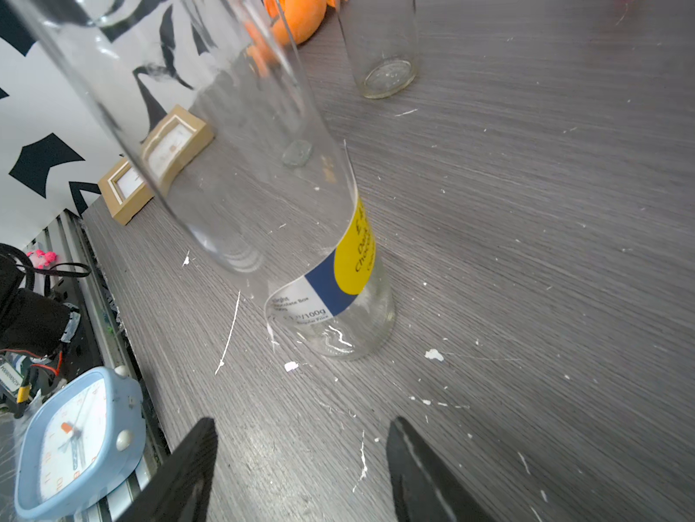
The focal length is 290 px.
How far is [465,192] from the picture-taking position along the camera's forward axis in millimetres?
255

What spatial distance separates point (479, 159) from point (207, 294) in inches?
10.95

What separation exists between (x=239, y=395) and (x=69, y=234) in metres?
0.46

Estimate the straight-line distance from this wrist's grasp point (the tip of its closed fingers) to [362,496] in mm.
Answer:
115

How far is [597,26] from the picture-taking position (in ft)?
0.98

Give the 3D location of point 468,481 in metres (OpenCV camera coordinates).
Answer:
(0.064, 0.111, 0.168)

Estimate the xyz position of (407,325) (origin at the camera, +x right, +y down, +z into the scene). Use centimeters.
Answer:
(4.1, 4.3, 21.6)

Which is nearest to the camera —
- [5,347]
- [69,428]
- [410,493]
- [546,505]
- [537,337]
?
[410,493]

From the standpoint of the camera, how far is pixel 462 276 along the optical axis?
222mm

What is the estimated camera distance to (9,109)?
0.39 meters

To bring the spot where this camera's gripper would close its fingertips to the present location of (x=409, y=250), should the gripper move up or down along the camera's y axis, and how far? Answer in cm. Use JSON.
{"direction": "up", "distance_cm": 5.9}

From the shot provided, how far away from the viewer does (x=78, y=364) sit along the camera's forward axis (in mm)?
274

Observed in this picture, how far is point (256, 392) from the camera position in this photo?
0.22m

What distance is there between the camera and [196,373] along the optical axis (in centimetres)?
24.3

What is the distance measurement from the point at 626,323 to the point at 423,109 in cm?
23.5

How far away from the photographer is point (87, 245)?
412 mm

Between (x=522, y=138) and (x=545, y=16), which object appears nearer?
(x=522, y=138)

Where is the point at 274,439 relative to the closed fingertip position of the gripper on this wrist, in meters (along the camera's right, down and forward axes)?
(-0.039, 0.067, 0.107)

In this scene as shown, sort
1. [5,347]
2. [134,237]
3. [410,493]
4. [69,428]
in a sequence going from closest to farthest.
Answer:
[410,493]
[69,428]
[5,347]
[134,237]

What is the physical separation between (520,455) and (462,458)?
2.8 cm

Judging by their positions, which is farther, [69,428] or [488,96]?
[488,96]

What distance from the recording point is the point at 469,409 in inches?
7.20

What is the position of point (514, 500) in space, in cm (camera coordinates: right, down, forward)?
(8.3, 11.3, 16.0)

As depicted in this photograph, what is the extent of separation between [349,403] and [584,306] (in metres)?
0.15

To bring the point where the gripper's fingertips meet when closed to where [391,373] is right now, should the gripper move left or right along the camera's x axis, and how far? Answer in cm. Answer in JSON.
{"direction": "right", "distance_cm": 4.1}

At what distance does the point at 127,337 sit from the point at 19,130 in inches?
16.54

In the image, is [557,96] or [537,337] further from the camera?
[557,96]
